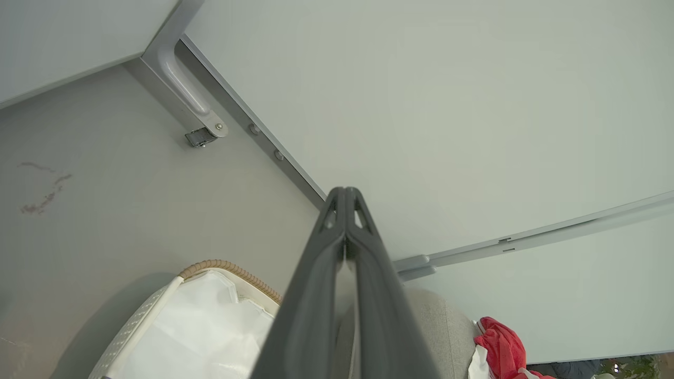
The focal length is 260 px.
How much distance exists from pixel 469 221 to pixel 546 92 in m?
0.399

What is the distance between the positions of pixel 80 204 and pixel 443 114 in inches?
27.32

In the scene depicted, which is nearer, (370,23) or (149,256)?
(149,256)

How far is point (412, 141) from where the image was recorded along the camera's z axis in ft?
2.066

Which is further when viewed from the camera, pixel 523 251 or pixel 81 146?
pixel 523 251

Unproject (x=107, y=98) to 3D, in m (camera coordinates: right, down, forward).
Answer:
(-0.435, -0.156, 0.463)

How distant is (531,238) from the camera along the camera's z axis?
0.768 metres

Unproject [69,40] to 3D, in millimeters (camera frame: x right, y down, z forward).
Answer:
(-328, -170, 289)

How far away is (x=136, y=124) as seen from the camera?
0.490 meters

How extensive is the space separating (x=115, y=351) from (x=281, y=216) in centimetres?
48.0

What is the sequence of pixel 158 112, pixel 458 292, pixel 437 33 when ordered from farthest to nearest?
1. pixel 458 292
2. pixel 158 112
3. pixel 437 33

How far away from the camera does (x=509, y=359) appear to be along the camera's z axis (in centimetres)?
50.3

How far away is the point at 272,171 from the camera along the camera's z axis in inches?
29.97

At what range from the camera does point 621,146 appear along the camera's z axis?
534 millimetres

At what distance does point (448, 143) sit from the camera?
2.022ft

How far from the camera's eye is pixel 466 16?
450 mm

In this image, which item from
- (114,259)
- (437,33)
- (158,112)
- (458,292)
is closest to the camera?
(114,259)

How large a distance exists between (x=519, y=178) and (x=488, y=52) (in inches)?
13.35

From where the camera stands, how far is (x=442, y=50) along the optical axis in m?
0.493

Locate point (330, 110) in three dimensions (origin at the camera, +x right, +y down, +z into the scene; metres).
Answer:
(-0.018, -0.170, 0.618)

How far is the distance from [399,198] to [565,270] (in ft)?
2.041

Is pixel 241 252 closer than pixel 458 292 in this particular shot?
Yes

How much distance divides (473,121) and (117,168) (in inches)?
28.24
